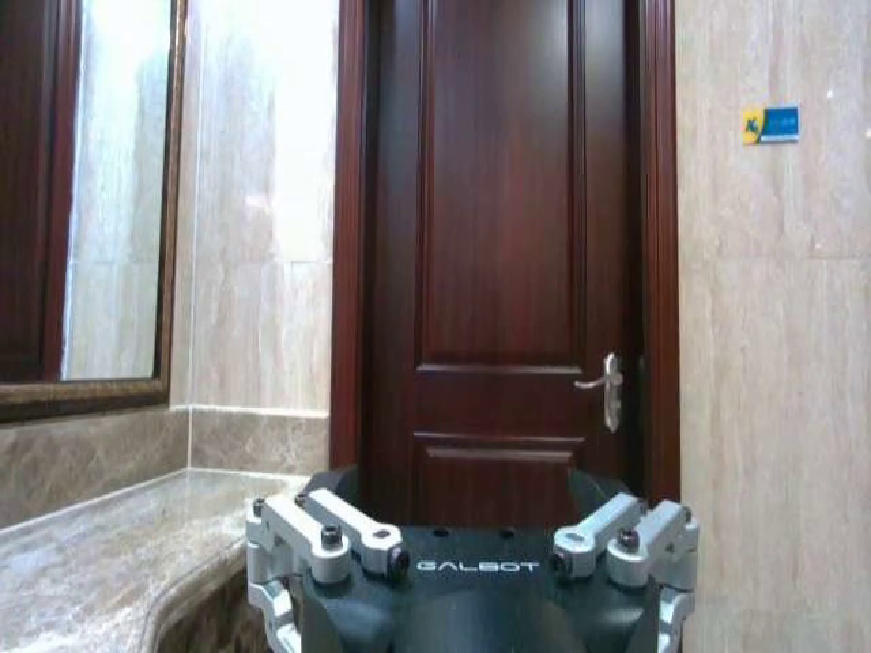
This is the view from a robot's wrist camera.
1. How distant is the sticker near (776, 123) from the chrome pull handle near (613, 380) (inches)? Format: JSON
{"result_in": 22.9}
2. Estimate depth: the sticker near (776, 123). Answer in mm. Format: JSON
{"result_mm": 1025}
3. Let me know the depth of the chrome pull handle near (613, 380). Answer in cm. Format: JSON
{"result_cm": 109.2}
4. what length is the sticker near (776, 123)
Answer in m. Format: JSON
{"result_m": 0.126}
